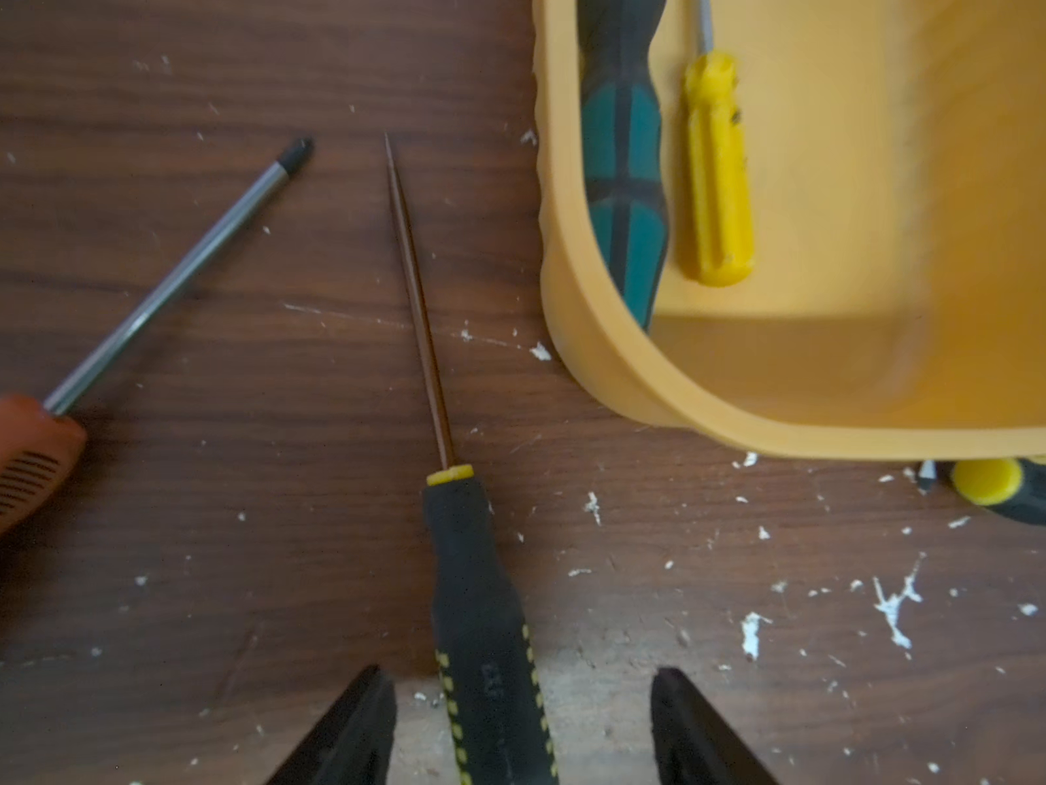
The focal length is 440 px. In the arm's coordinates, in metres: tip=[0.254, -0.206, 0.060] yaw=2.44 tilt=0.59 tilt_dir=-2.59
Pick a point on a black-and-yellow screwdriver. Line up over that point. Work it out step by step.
Black-and-yellow screwdriver: at (484, 632)
Going straight down, the gripper lands at: (504, 646)
Offset right in the image: about -0.004 m
Offset up in the image: about 0.003 m
Image right, in the arm's axes = (cos(yaw), sin(yaw)) = (cos(2.44), sin(2.44)) = (-0.764, 0.645)
Image up, in the arm's axes = (-sin(yaw), cos(yaw)) = (-0.645, -0.764)
Move = offset right * image right + offset up * image up = -0.004 * (-0.764, 0.645) + 0.003 * (-0.645, -0.764) = (0.001, -0.005) m
Goal = tip + move = (0.254, -0.206) + (0.001, -0.005) = (0.255, -0.211) m
Distance to move = sqrt(0.001^2 + (-0.005)^2) = 0.005 m
Lined up to begin with (within 0.02 m)? 0.005 < 0.02, so yes
